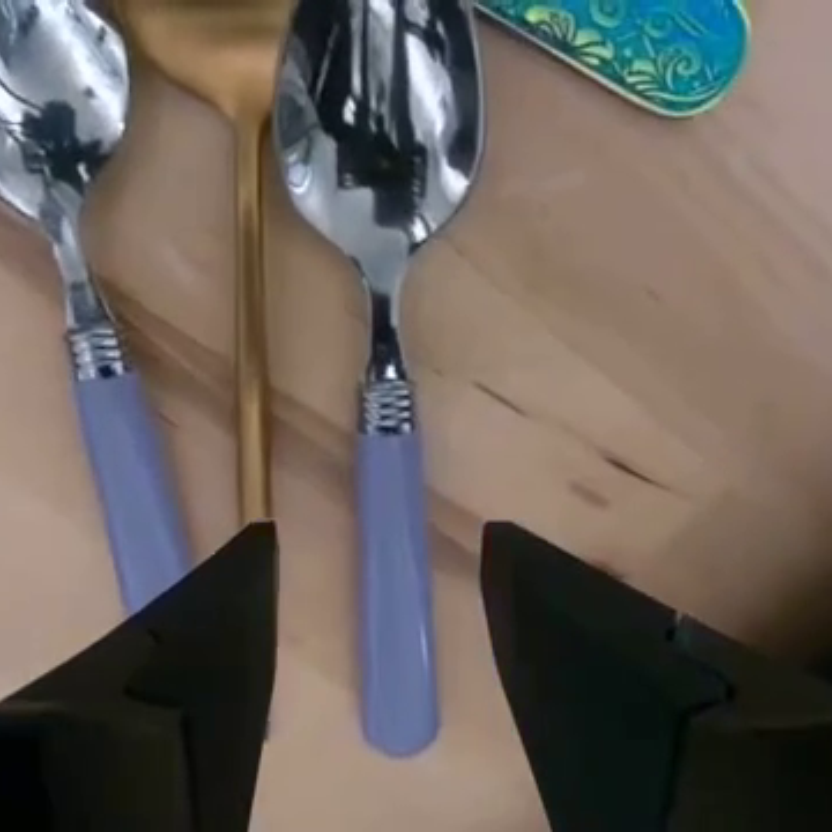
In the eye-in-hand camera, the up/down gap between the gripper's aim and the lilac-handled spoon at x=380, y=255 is 37 mm up.
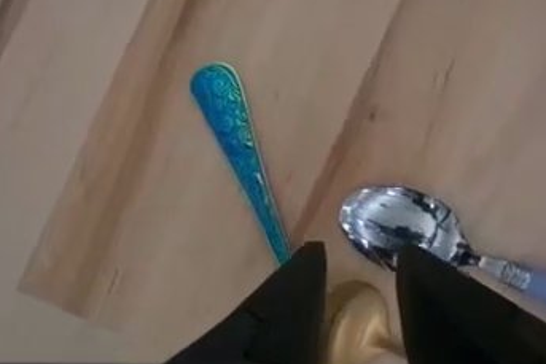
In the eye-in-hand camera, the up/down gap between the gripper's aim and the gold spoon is 69 mm down.
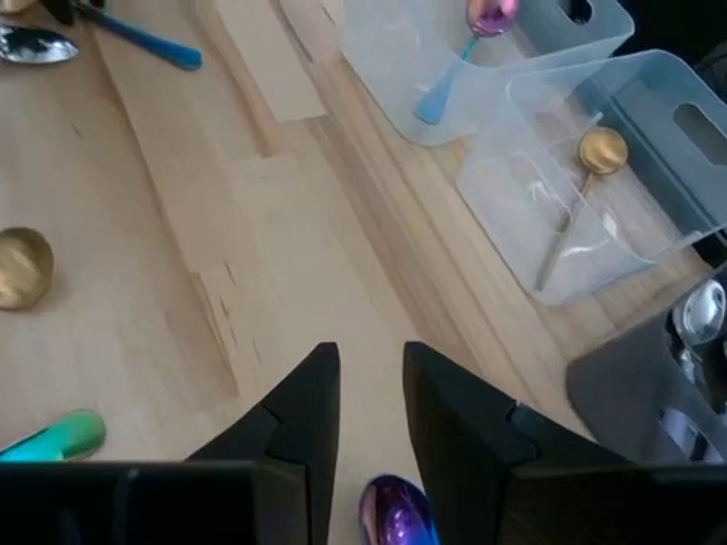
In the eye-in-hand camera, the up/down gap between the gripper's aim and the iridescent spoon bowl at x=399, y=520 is 117 mm down.
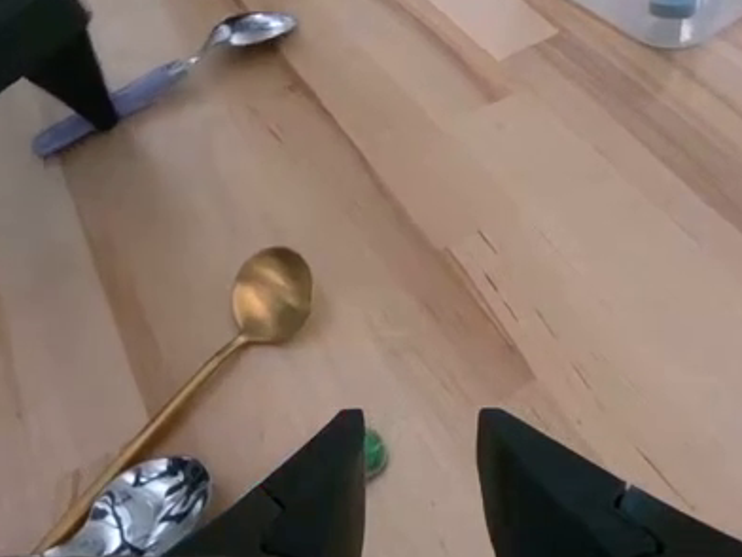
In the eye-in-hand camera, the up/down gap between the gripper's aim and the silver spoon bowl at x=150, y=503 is 74 mm down.
